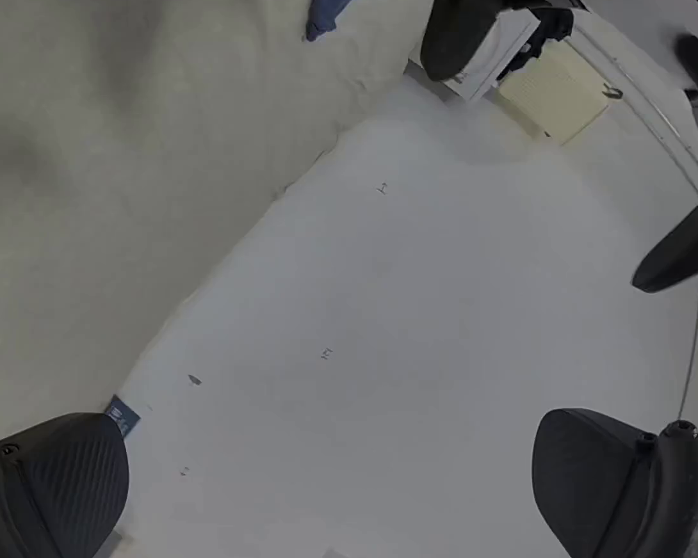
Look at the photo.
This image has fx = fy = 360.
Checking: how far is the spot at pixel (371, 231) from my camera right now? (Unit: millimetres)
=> 1332 mm or so.
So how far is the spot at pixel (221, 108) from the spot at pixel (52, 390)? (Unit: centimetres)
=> Just about 60.4 cm.
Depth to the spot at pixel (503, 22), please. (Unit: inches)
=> Roughly 40.3 in.
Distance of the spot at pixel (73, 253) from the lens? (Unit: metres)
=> About 0.382 m from the camera.
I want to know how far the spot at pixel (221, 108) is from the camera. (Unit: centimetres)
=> Depth: 46.8 cm.
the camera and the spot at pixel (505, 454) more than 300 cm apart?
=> no
